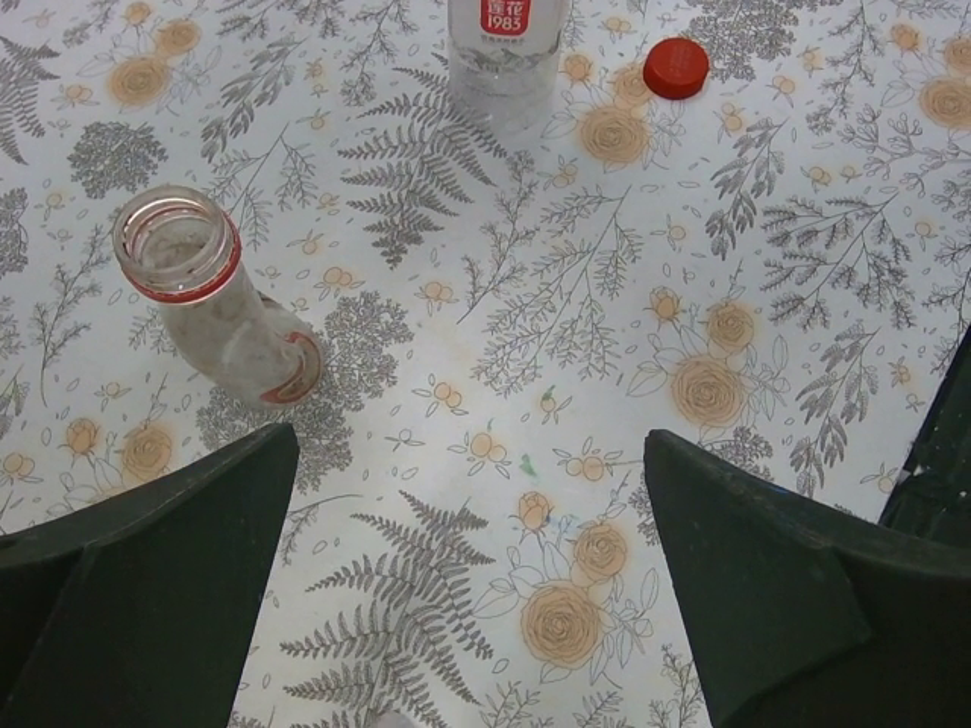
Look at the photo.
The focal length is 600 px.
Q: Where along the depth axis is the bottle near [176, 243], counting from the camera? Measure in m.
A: The estimated depth of the bottle near [176, 243] from the camera is 0.205 m.
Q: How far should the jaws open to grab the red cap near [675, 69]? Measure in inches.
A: The span of the red cap near [675, 69] from edge to edge is 1.5 in.
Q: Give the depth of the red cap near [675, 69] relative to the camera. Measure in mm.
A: From the viewpoint of this photo, the red cap near [675, 69] is 374 mm away.
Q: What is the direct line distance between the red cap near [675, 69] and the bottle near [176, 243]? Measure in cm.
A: The bottle near [176, 243] lies at a distance from the red cap near [675, 69] of about 32.2 cm.
